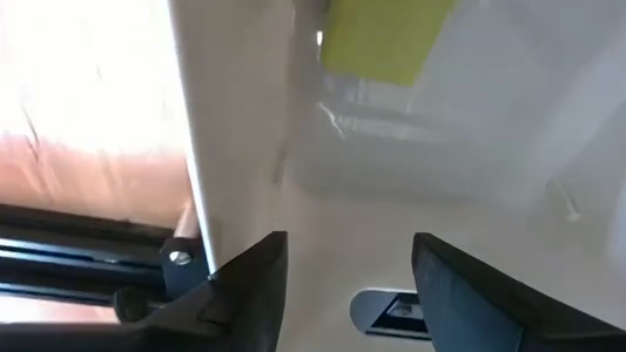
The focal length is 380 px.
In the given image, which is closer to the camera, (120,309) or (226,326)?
(226,326)

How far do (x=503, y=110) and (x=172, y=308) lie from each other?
0.130 meters

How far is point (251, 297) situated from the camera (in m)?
0.068

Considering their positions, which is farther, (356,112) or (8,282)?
(8,282)

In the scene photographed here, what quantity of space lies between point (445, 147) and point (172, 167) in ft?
0.391

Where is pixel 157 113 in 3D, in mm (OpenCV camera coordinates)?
(-60, -24, 150)

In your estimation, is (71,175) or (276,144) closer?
(276,144)

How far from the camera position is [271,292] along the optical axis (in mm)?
84

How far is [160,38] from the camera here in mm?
127

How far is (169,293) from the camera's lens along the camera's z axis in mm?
202

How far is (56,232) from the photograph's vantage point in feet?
0.641

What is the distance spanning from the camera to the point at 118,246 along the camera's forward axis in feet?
0.640

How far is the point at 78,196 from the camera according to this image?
0.634 feet

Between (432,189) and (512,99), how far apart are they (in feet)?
0.177

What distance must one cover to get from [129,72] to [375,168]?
0.336 ft

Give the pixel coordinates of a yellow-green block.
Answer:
(390, 24)

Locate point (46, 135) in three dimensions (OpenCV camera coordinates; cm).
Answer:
(-11.3, -1.7, 16.3)

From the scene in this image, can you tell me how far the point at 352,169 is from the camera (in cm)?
16.7
